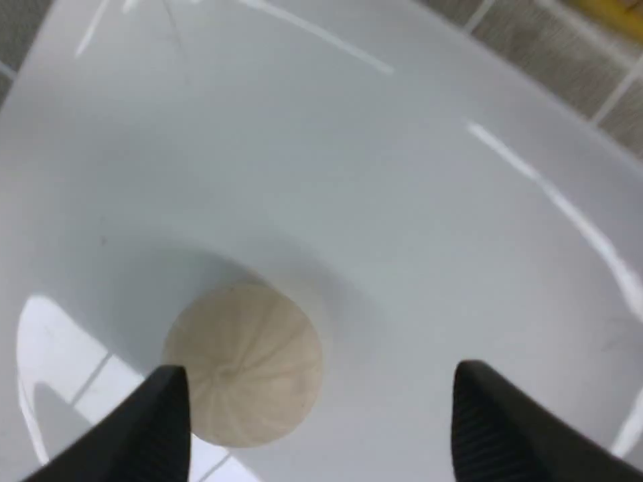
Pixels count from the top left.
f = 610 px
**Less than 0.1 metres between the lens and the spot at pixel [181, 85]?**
No.

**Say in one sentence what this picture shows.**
A round beige object with faint lines spreading from its middle sits on a smooth, shiny pale grey surface, with two dark gripper fingers at the bottom edge.

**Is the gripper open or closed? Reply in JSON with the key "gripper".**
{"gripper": "open"}

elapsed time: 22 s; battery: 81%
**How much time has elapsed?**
22 seconds

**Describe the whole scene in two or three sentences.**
The view looks down on a smooth pale grey surface with bright reflections, and a round beige object lies towards the lower left. Two dark, blurry gripper fingers reach in from the bottom edge. Grey tiles with light lines between them show at the top right, along with a bit of something yellow in the corner.

